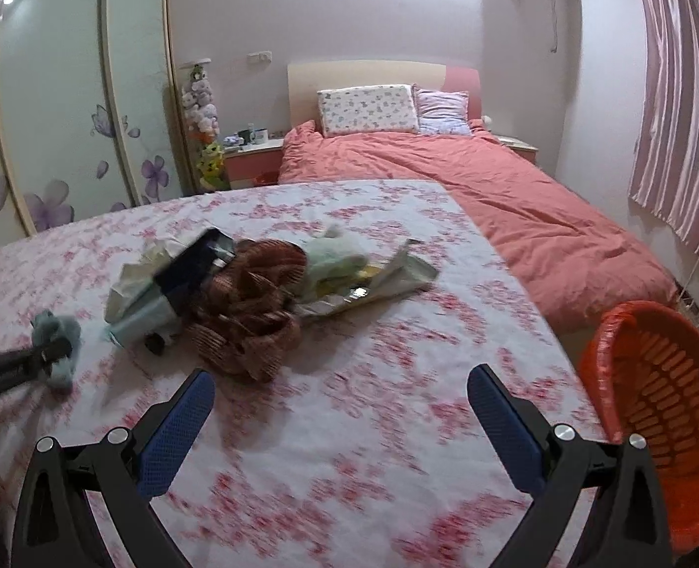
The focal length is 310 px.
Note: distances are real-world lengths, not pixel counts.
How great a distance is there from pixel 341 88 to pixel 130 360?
220.1 centimetres

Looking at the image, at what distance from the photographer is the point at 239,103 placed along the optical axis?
1880 millimetres

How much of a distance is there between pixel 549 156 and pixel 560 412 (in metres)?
3.242

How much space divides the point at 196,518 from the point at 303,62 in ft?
7.896

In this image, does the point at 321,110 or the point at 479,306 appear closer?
the point at 479,306

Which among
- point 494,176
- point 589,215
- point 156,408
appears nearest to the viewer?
point 156,408

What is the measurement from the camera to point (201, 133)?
1.803m

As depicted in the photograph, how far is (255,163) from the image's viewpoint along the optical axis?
73.41 inches

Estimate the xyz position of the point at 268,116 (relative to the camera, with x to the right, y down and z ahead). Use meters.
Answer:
(-0.602, -1.255, 1.980)

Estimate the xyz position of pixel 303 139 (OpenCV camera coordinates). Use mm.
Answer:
(-275, -884, 1706)

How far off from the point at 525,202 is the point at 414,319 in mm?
1093

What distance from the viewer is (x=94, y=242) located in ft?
1.127

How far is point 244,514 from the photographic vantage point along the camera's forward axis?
115mm

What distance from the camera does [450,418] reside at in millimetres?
158

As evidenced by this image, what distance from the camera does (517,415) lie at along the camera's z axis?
0.247ft

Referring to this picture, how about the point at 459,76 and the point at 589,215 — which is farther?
the point at 459,76

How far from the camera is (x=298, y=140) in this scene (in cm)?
171.0

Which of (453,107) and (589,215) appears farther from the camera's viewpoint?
(453,107)

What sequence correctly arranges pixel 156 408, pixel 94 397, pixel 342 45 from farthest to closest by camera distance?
pixel 342 45, pixel 94 397, pixel 156 408

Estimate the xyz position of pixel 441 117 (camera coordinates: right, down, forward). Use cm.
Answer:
(66.8, -120.6, 190.5)

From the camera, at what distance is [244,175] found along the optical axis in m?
1.908

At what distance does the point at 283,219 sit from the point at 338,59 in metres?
2.117

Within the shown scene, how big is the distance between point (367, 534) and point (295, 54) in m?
2.430
